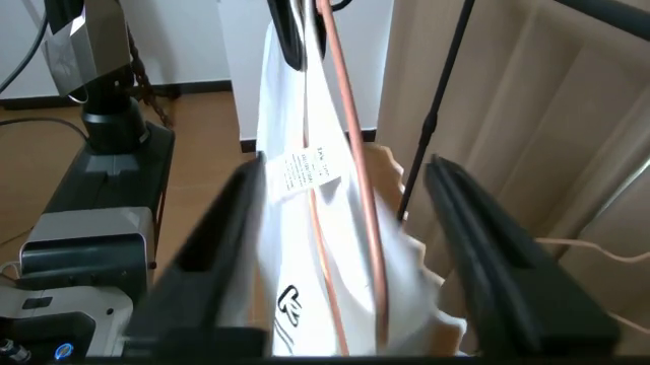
In this image, the depth of the surface at (106, 319) is roughly 35.7 cm.
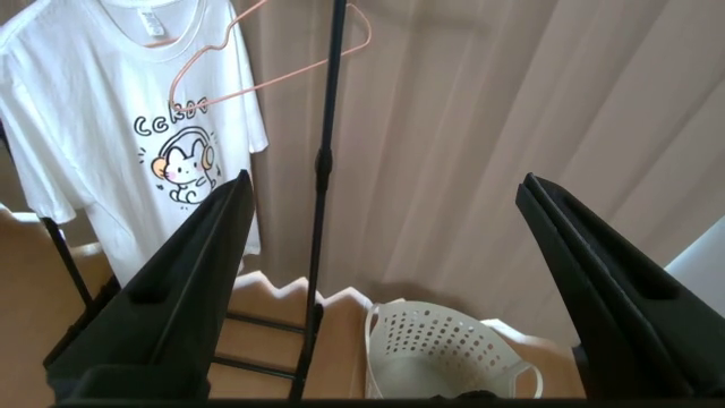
In this image, the depth of the surface at (34, 251) is roughly 128.7 cm.
